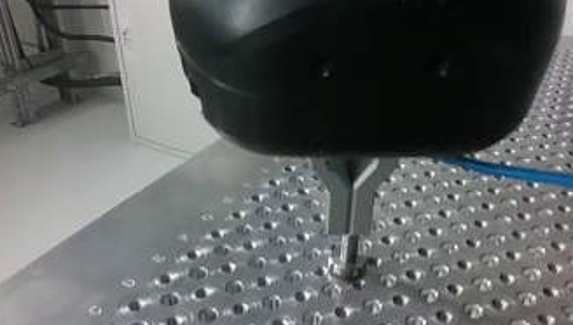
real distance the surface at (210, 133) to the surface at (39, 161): 22.0 inches
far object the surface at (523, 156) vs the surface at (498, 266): The surface at (523, 156)
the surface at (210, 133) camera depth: 63.2 inches
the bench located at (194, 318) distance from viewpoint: 8.9 inches
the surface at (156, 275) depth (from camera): 9.9 inches
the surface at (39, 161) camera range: 66.9 inches
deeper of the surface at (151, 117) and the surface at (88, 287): The surface at (151, 117)
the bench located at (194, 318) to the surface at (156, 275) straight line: 1.4 inches
